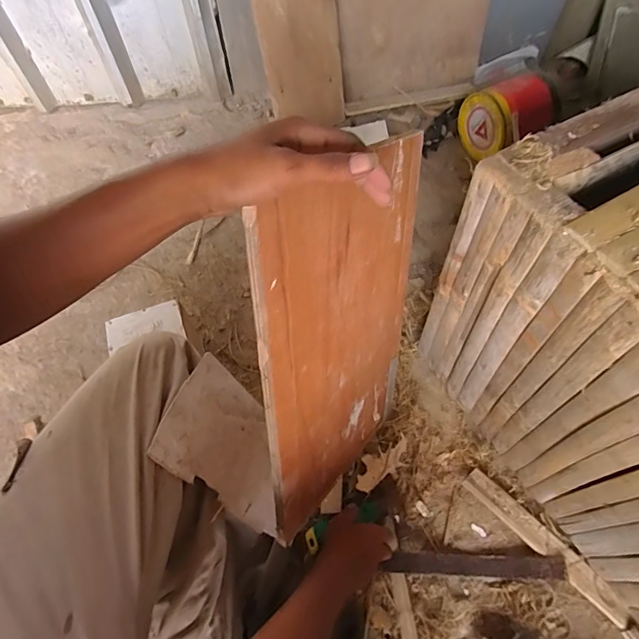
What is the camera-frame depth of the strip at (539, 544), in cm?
60.6
